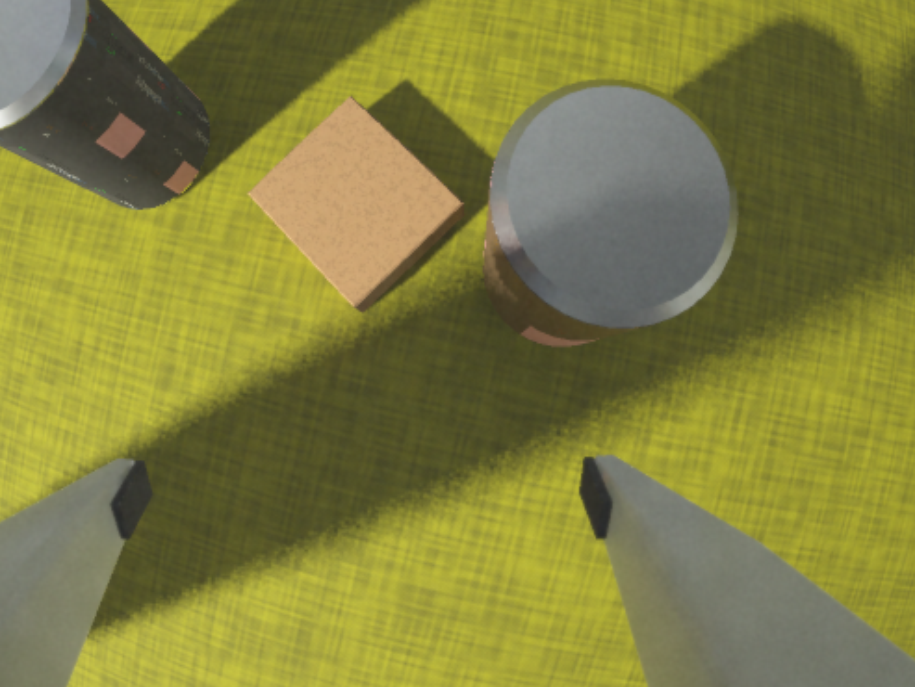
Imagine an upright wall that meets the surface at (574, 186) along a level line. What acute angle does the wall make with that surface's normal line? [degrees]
0 deg
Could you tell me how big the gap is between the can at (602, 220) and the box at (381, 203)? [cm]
1.4 centimetres
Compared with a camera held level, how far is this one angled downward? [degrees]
87 deg
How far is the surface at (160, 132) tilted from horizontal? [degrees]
90 deg
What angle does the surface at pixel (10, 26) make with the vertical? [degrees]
90 deg
